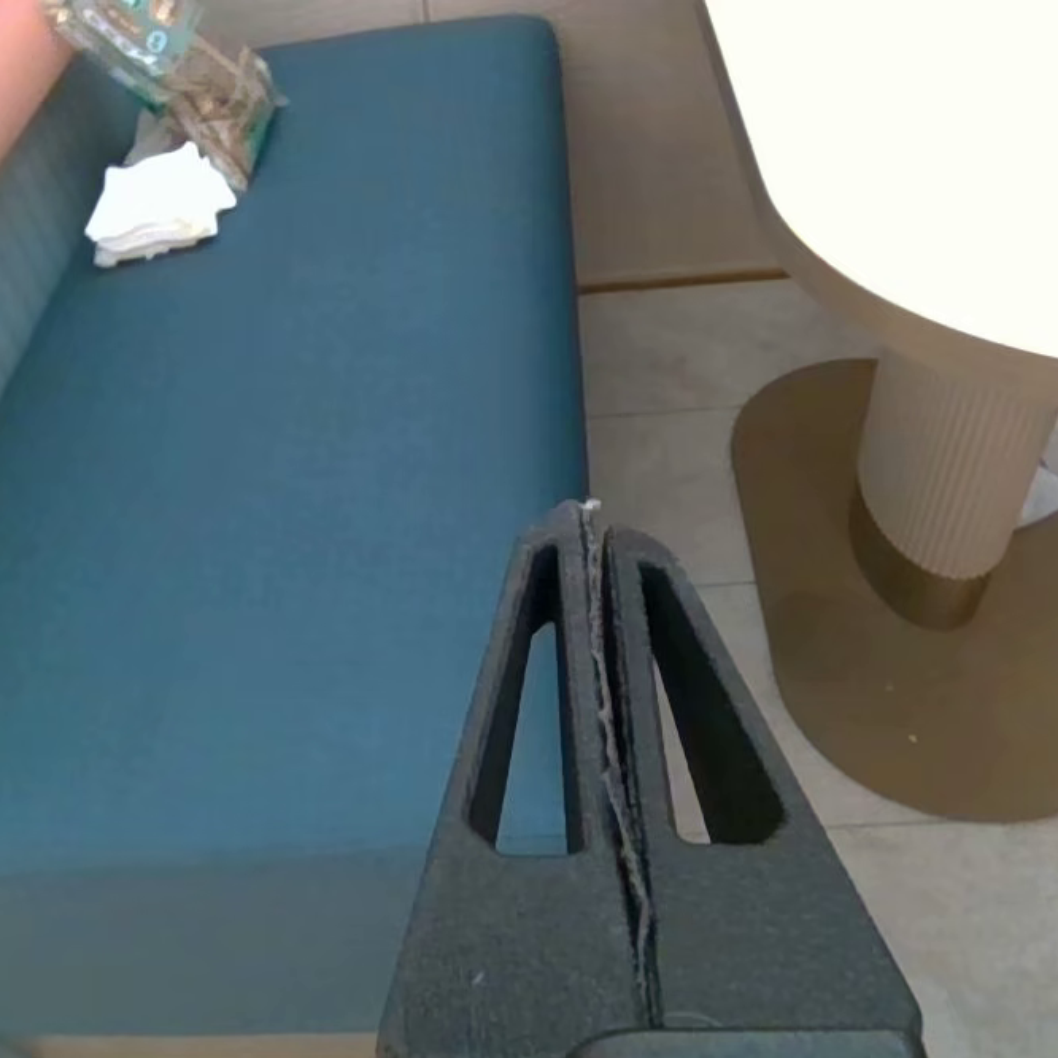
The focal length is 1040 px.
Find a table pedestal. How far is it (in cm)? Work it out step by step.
Location: (958, 672)
Opposite edges: (882, 364), (996, 820)
Apparent size = √((996 − 882)² + (820 − 364)²) = 470 px
True size ≈ 48.0 cm
Distance from the camera = focal length × true size ÷ apparent size = 1040 × 48.0 ÷ 470 = 106.2 cm
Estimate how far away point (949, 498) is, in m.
1.043
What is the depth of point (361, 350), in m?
0.875
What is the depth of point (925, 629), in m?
1.170
